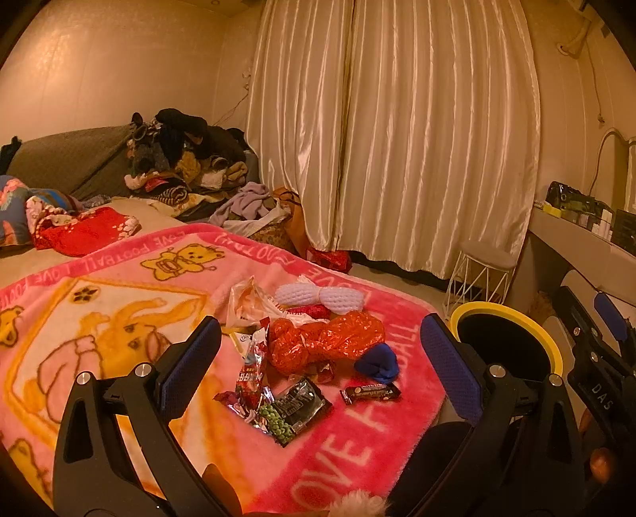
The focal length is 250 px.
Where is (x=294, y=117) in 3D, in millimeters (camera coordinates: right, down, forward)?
(-174, -991, 1603)

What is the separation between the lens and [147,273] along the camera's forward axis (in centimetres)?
48.3

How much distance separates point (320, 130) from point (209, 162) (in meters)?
0.840

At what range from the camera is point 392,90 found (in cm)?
124.4

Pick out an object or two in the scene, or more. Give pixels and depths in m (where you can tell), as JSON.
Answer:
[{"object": "blue wad", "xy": [378, 364], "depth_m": 0.296}, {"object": "white wire stool", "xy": [483, 275]}, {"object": "dark green snack wrapper", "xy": [292, 412], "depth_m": 0.209}, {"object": "brown candy bar", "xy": [370, 393], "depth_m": 0.254}, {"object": "red bag", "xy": [330, 259], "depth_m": 1.671}, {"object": "pink blanket", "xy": [99, 302]}]

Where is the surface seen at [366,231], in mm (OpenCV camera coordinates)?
(326, -143, 1642)

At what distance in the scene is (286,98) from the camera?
63.15 inches

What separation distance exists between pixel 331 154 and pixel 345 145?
120 mm

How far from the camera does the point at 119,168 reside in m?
1.431

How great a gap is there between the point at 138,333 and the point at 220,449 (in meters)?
0.239

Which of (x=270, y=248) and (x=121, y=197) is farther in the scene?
(x=121, y=197)

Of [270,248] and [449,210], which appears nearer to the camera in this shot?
[270,248]

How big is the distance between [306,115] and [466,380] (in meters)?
1.762

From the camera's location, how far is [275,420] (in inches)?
7.83

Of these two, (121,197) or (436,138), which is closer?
(436,138)

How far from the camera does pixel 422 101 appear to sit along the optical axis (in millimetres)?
1177

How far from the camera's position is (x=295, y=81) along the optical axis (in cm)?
151.5

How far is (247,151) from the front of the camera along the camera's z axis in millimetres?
1919
